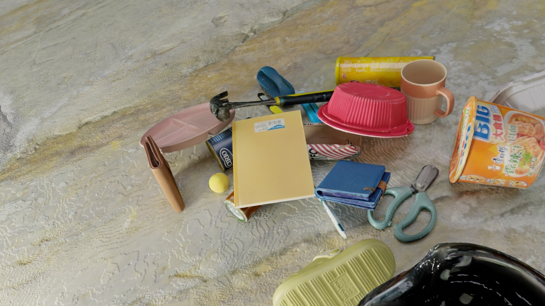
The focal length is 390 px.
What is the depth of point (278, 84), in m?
0.917
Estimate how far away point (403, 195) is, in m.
0.680
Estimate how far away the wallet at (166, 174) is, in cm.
77.2
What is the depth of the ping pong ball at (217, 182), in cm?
78.5
